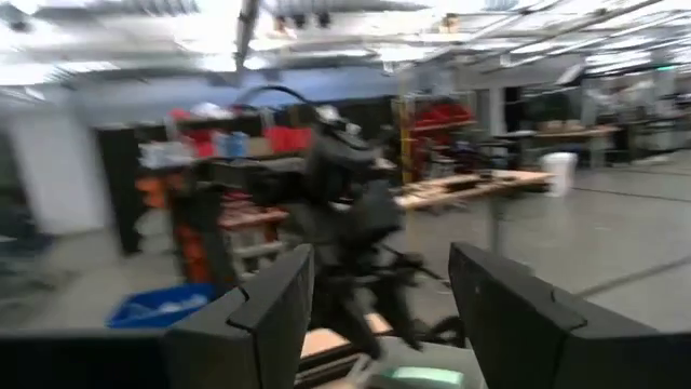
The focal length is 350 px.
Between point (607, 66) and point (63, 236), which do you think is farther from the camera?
point (607, 66)

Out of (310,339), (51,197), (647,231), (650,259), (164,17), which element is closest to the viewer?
(310,339)

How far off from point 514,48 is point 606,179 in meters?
2.511

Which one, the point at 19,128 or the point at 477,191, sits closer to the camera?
the point at 477,191

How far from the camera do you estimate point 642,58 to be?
5325 mm

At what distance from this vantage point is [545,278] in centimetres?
274.3

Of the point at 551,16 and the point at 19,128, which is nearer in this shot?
the point at 19,128

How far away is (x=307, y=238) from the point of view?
0.376m

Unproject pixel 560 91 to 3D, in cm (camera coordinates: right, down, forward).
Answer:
(336.3, -166.0, 544.0)

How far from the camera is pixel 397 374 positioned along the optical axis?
593 millimetres

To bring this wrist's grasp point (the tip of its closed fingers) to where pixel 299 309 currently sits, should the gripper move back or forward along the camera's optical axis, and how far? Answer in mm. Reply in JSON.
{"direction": "back", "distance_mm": 23}

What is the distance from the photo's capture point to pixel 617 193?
4672 millimetres

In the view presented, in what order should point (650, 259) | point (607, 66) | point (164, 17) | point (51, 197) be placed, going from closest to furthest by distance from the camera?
point (650, 259) < point (164, 17) < point (51, 197) < point (607, 66)

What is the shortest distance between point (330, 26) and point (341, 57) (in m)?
0.600

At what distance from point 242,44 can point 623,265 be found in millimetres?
4259

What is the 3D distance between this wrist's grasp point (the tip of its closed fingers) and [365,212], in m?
0.226

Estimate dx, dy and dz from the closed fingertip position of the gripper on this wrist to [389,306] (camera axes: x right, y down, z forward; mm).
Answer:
(33, 94, 250)

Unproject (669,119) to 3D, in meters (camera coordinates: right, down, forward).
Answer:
(5.078, -1.221, 5.443)

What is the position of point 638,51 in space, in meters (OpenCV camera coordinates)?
(4.532, -2.262, 5.376)

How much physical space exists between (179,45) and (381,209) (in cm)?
465.1

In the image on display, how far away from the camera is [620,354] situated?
0.047 meters

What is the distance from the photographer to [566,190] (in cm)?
495.4

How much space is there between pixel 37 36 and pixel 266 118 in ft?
8.283

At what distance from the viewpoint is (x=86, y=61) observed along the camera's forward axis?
4010 millimetres

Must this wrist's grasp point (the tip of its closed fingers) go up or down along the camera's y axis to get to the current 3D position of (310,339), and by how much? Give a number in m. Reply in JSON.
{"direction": "down", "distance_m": 0.304}

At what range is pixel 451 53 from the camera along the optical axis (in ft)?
17.639

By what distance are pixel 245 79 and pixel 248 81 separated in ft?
0.168
